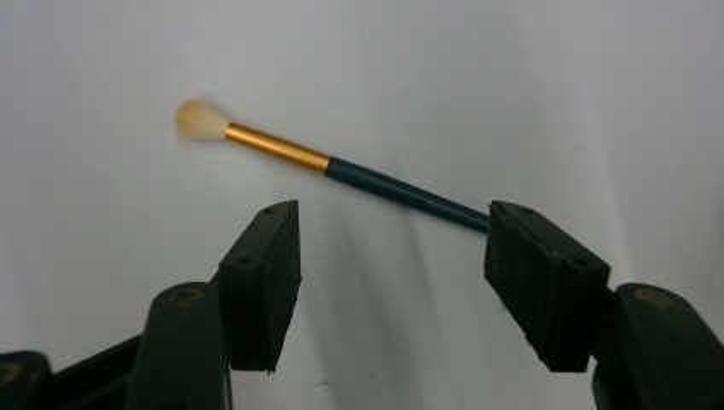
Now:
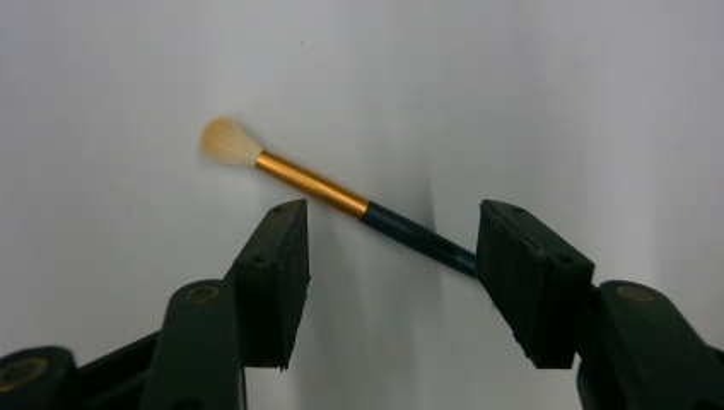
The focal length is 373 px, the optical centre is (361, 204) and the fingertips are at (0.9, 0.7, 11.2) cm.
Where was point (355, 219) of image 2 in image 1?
[320, 174]
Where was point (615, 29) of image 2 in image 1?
out of view
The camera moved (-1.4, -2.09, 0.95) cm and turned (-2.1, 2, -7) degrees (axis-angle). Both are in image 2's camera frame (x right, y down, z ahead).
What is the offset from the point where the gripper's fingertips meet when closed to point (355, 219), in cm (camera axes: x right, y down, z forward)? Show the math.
Same point in image 1: (320, 174)
Lens distortion: small
With the camera's turn undone = (320, 174) rotated by (2.1, -2, 7) degrees = (311, 154)
Disparity in y = 154 − 219 = -65 px
Pixels from centre = 154 − 204 = -50 px
Depth = (focal length × move down − pixels from centre × move ahead) ÷ disparity = (373 × (-2.09) − (-50) × 0.95) ÷ (-65) = (-779.57 − (-47.5)) ÷ (-65) = -732.07 ÷ (-65) = 11.3 cm
Right of the camera = (x − centre x) × depth ÷ focal length = (355 − 361) × 11.3 ÷ 373 = -0.2 cm
Down from the camera = (y − centre y) × depth ÷ focal length = (219 − 204) × 11.3 ÷ 373 = 0.5 cm
Offset = (right, down, depth) − fingertips = (-0.2, 0.5, 11.3) − (0.9, 0.7, 11.2) = (-1.1, -0.2, 0.1) cm
If I closed now, would that point be between the fingertips? yes
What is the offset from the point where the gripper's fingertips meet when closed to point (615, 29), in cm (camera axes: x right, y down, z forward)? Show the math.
Same point in image 1: out of view, so can't triangulate
Depth ≈ 12.4 cm
Right of the camera ≈ 8.6 cm
Down from the camera ≈ -5.9 cm
Offset = (right, down, depth) − fingertips = (8.6, -5.9, 12.4) − (0.9, 0.7, 11.2) = (7.7, -6.6, 1.2) cm
If I closed now, would that point be between the fingertips? no
